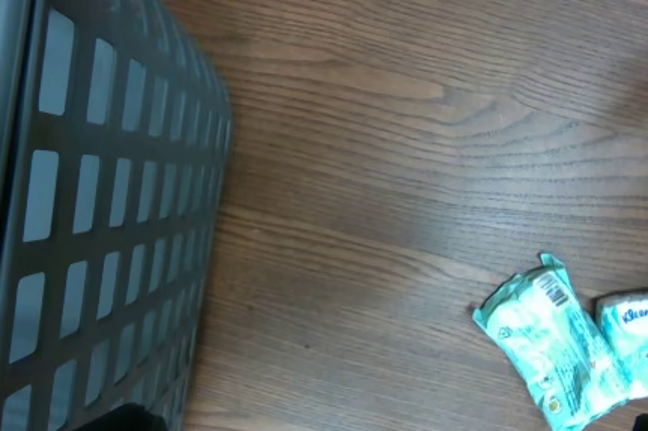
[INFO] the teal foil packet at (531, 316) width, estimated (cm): 6
